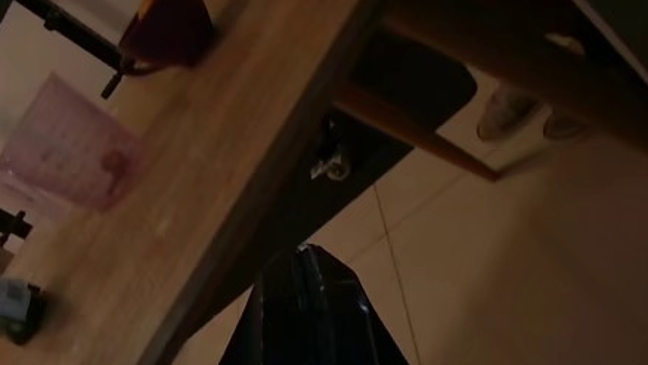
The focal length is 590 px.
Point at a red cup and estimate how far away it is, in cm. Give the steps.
Location: (169, 11)
Edge pixels: (140, 4), (204, 50)
Span in the image = √((204 - 140)² + (50 - 4)²) = 79 px
Actual span ≈ 6.5 cm
Distance from the camera = focal length × actual span / span in the image = 590 × 6.5 / 79 = 48.5 cm
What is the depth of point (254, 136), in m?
0.34
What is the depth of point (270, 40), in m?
0.39
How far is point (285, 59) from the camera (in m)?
0.35
